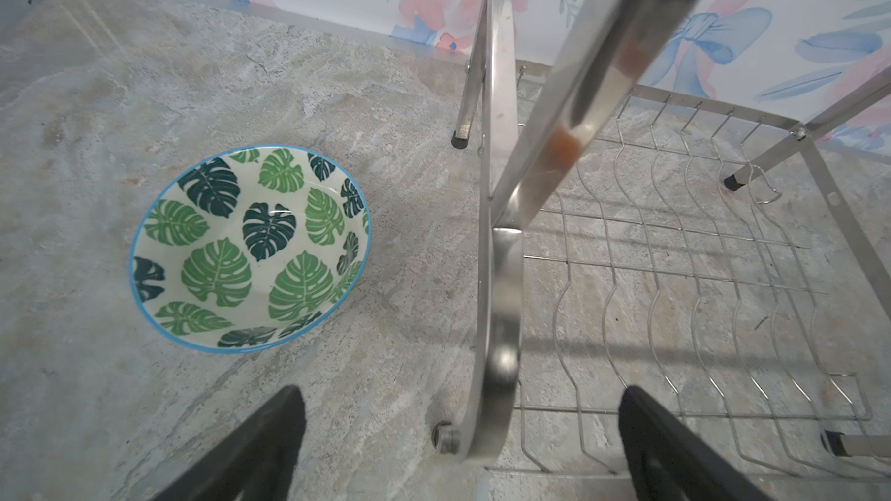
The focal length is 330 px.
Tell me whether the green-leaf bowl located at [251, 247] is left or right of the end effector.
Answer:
Left
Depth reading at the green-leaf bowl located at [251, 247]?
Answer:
23.1 cm
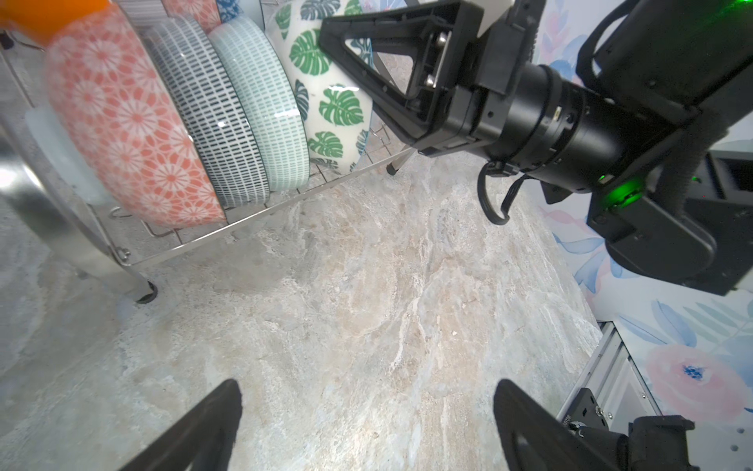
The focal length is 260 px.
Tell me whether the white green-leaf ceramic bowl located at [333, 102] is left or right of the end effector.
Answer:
Left
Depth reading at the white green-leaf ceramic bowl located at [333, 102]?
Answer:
16.5 cm
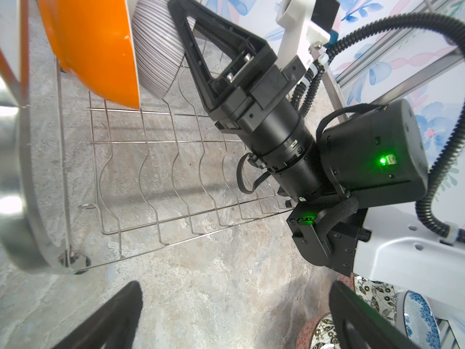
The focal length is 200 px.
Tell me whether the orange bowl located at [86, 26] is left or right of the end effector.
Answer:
Left
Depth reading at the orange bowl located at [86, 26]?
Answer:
14.3 cm
